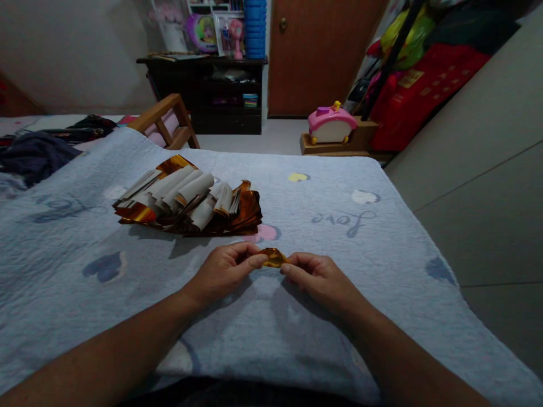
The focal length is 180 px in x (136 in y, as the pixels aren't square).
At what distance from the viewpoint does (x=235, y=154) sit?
55.5 cm

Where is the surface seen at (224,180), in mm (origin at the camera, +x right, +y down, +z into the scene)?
(-129, -84, 470)

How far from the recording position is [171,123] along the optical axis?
82.0cm

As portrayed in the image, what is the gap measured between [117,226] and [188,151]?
0.364 meters

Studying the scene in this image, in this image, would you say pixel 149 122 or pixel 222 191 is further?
pixel 149 122

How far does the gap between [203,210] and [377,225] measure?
0.363 meters

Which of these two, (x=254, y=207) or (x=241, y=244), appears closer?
(x=241, y=244)

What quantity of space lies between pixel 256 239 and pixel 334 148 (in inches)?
37.78

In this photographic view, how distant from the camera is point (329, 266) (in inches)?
9.67

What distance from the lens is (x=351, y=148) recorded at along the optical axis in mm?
1055

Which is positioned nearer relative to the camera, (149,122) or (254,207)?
(254,207)

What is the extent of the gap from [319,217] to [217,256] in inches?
9.70

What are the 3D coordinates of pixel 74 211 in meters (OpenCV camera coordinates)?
(-0.398, 0.020, 0.329)

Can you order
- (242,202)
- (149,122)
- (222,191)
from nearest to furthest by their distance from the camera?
1. (222,191)
2. (242,202)
3. (149,122)

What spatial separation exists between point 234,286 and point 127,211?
0.751 ft

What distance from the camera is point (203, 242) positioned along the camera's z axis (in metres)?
0.338

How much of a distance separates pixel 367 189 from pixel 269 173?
0.266 metres

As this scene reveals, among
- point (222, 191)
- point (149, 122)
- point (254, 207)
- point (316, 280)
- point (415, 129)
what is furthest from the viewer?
point (415, 129)

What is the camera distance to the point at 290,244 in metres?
0.348

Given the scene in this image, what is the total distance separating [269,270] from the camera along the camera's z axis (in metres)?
0.310

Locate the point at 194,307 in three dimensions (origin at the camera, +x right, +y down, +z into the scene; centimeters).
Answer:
(-9.8, 17.4, 21.9)

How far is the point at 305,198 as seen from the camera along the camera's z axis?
437 millimetres

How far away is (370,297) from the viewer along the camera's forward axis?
0.294 metres
